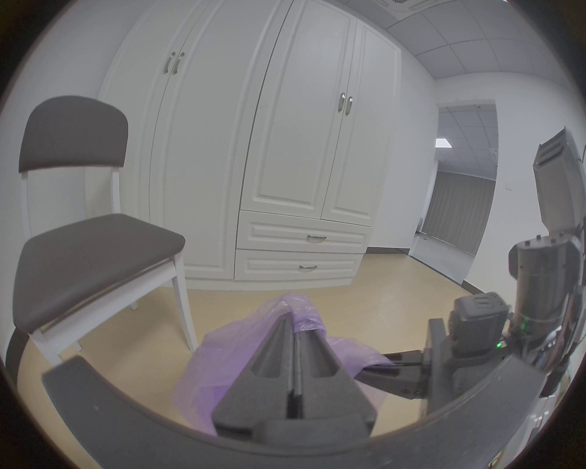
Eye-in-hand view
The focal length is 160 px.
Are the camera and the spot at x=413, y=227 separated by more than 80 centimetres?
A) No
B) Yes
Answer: B)
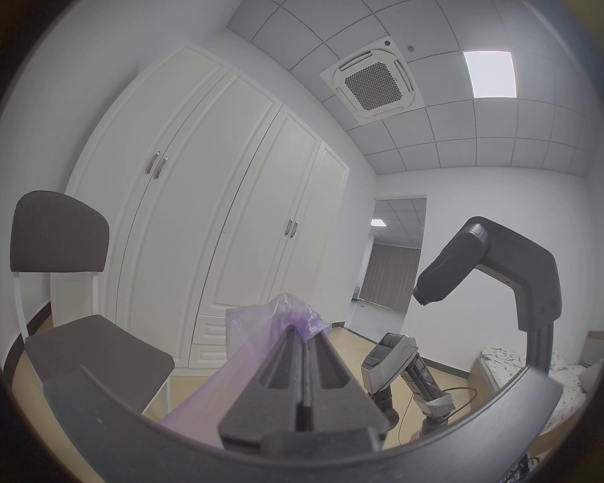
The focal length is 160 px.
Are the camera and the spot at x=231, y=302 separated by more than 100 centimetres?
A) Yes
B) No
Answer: B)
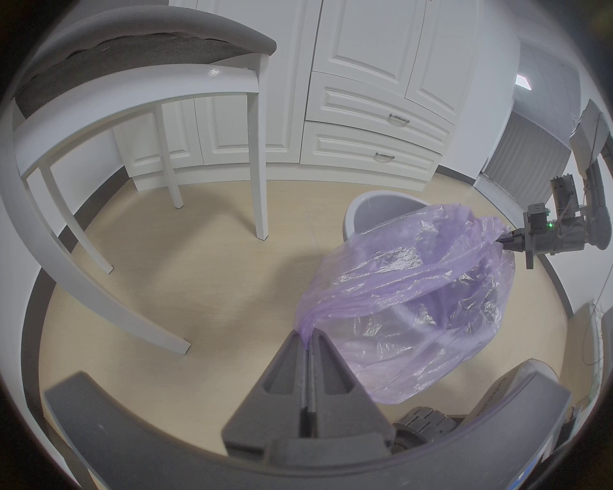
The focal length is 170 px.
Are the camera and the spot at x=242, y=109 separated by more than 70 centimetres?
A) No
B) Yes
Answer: A)
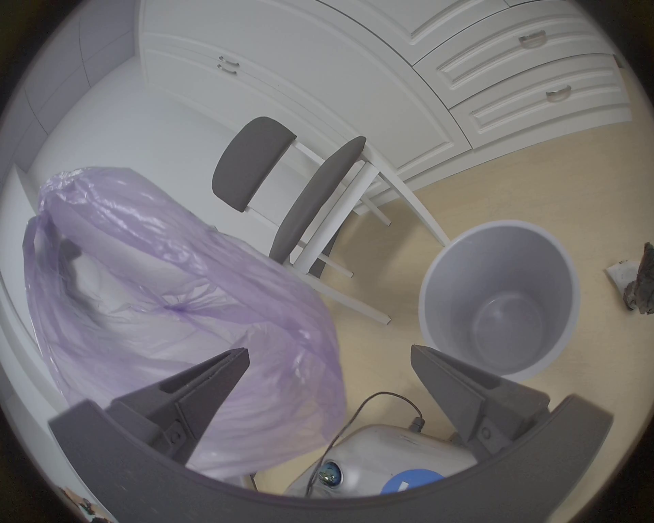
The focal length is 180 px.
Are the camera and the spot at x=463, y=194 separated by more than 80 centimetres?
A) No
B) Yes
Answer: A)
